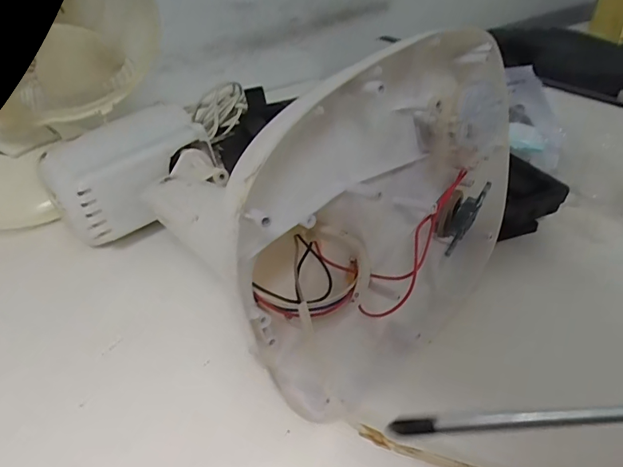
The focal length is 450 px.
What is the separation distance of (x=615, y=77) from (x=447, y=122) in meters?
0.41

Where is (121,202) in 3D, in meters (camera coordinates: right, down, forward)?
(-0.161, -0.026, 0.384)

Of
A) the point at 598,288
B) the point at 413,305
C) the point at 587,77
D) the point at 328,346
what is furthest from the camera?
the point at 587,77

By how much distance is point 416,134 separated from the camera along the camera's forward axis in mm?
285

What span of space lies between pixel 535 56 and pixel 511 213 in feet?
1.16

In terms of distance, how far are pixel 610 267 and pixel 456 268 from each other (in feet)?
0.46

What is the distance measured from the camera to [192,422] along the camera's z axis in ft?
0.92

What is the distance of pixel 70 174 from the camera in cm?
36.6

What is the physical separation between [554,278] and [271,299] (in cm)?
26.4

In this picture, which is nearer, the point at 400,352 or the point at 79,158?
the point at 400,352

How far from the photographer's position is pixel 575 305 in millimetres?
361

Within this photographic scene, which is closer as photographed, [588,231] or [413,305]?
[413,305]

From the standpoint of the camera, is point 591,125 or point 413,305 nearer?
point 413,305

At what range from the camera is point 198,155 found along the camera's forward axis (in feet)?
1.34

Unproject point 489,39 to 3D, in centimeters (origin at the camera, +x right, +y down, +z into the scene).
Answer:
(10.3, -11.2, 26.1)

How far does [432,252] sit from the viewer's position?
330mm

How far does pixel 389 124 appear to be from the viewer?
269 millimetres

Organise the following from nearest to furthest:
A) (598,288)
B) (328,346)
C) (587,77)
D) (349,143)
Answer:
(349,143)
(328,346)
(598,288)
(587,77)

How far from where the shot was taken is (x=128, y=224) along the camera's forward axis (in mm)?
392

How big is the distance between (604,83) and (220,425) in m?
0.56

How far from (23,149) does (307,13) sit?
1.655ft

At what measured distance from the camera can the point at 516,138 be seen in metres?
0.44

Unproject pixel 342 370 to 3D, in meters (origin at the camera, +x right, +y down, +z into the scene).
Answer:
(0.019, 0.085, 0.282)
